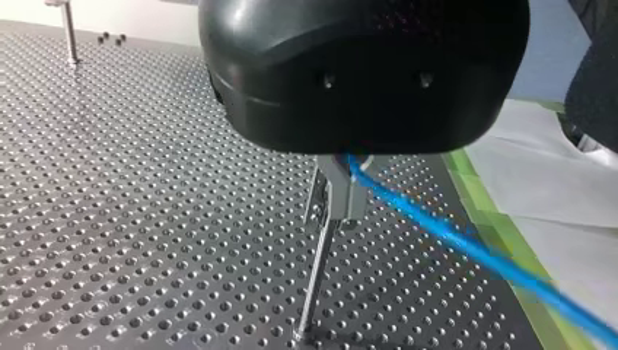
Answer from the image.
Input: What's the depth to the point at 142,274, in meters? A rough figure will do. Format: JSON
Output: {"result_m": 0.35}
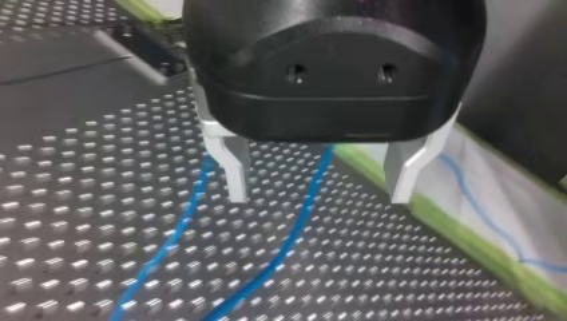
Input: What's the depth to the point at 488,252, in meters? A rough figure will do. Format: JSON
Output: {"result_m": 0.49}
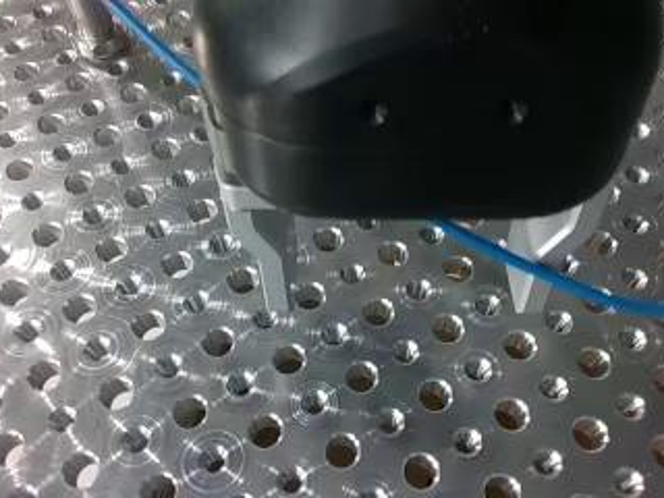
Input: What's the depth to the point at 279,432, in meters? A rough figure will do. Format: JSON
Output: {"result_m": 0.16}
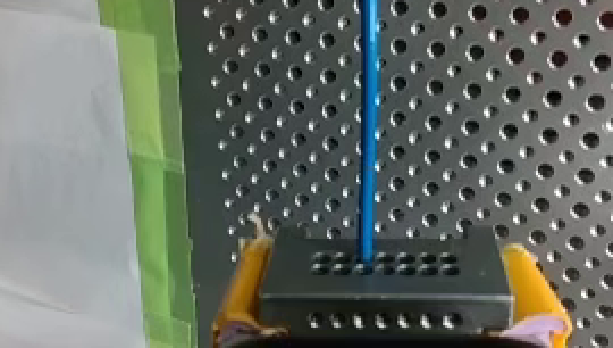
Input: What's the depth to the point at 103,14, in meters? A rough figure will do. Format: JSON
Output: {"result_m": 0.42}
